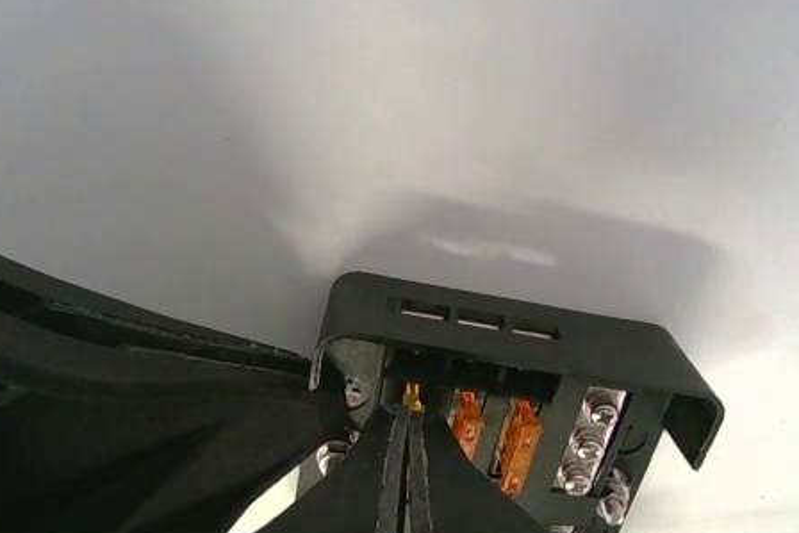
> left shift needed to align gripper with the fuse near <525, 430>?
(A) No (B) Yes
A
